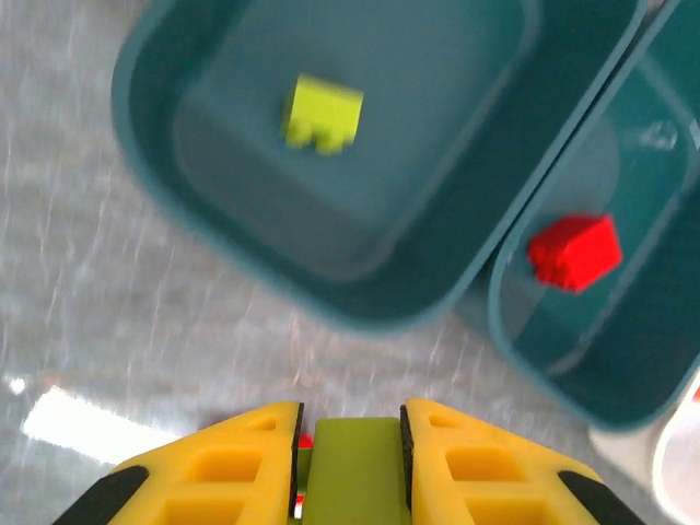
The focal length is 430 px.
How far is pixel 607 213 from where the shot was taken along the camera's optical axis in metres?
0.30

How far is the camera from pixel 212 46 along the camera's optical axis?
0.663 ft

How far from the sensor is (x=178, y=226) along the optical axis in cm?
21.6

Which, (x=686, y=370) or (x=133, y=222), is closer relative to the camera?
(x=133, y=222)

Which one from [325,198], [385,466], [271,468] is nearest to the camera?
[271,468]

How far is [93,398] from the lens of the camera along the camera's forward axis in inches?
8.42

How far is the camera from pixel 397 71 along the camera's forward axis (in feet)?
0.78

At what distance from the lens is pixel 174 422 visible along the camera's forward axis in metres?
0.23

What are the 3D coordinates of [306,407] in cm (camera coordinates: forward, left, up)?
(25.1, 2.2, -8.4)

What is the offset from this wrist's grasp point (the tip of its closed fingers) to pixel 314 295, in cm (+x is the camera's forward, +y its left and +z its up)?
(8.3, 1.4, 2.1)

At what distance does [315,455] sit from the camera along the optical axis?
0.09 meters

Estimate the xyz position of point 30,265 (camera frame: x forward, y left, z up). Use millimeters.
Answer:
(197, 146, -1)

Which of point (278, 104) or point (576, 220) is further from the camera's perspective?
point (576, 220)

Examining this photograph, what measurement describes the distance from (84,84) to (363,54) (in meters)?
0.14

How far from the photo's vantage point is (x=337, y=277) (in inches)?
9.45

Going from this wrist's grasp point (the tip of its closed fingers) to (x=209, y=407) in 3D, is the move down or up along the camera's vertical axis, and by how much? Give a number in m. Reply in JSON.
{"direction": "down", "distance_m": 0.044}

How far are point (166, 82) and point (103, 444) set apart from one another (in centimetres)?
18.1

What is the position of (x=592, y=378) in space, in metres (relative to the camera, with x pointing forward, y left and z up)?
(0.290, -0.168, -0.078)

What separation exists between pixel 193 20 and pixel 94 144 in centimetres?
7.6

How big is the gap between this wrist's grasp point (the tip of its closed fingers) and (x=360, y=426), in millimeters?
5

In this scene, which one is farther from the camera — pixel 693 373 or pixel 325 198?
pixel 693 373

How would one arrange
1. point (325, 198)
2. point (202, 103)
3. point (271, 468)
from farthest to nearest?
point (325, 198) → point (202, 103) → point (271, 468)

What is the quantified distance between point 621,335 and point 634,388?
42mm

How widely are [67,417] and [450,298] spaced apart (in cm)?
19.6

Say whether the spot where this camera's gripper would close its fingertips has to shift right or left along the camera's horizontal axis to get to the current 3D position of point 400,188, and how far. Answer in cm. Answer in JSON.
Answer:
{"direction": "right", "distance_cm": 3.1}

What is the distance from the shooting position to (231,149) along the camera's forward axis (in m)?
0.21

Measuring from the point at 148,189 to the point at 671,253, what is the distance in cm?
34.0
